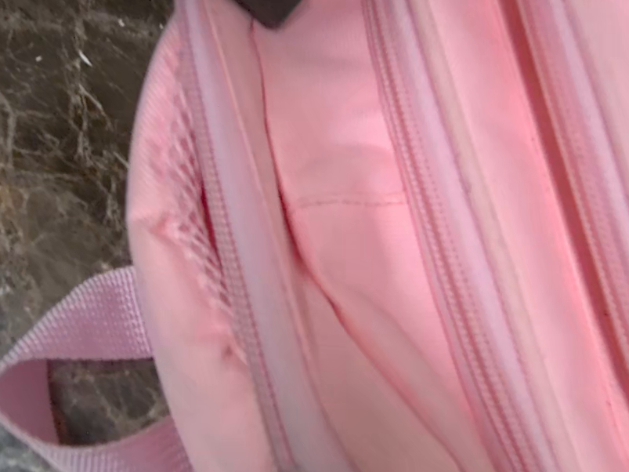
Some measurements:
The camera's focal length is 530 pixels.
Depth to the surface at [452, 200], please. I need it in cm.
I'd estimate 10.2 cm.
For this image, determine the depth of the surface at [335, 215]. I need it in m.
Roughly 0.105 m.
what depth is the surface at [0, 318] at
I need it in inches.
Estimated at 5.0 in.
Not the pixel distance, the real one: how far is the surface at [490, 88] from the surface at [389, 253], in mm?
About 36 mm apart.
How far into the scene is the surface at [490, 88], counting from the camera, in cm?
Its depth is about 10.8 cm.
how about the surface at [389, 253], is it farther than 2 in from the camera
yes
